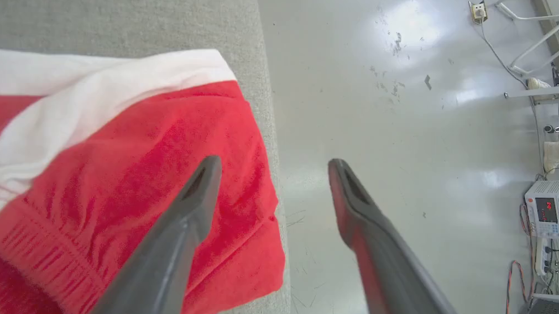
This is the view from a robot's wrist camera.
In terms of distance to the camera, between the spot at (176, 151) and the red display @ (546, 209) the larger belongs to the red display @ (546, 209).
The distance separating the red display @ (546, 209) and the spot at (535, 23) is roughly 1.37 m.
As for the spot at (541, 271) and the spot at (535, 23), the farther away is the spot at (535, 23).
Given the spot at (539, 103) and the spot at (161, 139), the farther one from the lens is the spot at (539, 103).
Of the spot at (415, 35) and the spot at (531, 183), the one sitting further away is the spot at (531, 183).
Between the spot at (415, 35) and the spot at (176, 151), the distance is 1.24 m.
